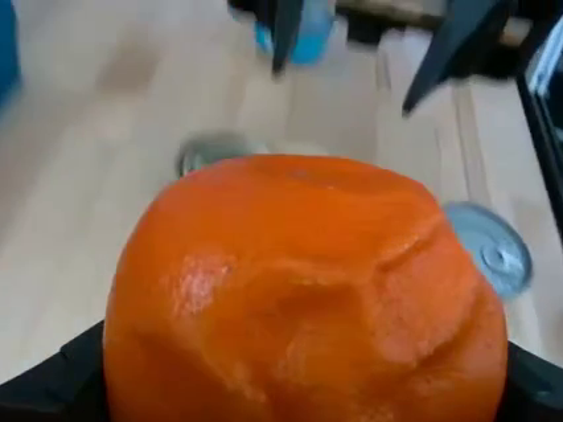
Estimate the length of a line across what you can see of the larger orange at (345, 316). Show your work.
Actual size ≈ 6.5 cm
Opposite edges: (107, 316), (502, 316)
Apparent size = 502 − 107 = 395 px
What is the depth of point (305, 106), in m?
0.454
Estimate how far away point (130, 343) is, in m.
0.066
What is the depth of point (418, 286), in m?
0.065
